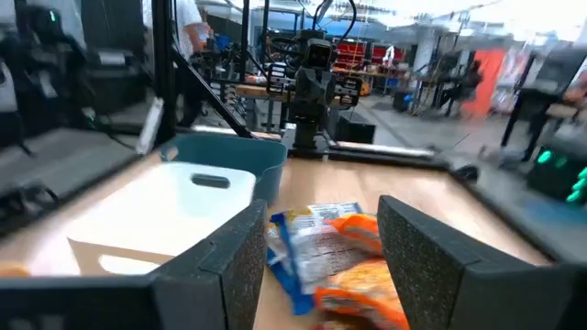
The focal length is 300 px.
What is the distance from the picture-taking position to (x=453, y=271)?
63mm

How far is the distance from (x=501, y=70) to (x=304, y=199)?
476.4 cm

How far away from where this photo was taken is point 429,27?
4.211m

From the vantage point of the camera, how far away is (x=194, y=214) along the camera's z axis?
322 millimetres

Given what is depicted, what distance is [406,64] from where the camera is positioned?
4.450 metres

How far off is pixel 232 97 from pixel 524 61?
3997 millimetres

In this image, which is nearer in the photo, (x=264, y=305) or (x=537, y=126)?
(x=264, y=305)

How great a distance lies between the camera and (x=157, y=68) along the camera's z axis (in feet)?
2.366

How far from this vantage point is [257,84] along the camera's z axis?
223.2 cm

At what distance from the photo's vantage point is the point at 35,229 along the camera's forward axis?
0.383 m

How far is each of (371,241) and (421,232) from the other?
0.762ft

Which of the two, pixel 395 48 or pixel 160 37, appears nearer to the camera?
pixel 160 37

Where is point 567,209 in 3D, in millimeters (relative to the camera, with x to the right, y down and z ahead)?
(2545, 417, 2744)

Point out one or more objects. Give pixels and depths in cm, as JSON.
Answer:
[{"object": "blue packet", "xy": [316, 233], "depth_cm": 31.4}, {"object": "orange packet", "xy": [367, 279], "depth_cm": 26.1}]

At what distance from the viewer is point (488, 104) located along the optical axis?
4263 mm

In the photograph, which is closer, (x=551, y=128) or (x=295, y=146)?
(x=295, y=146)

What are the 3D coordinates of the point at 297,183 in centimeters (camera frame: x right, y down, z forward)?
(1.1, 3.9, 59.9)

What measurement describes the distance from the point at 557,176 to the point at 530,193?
274 mm
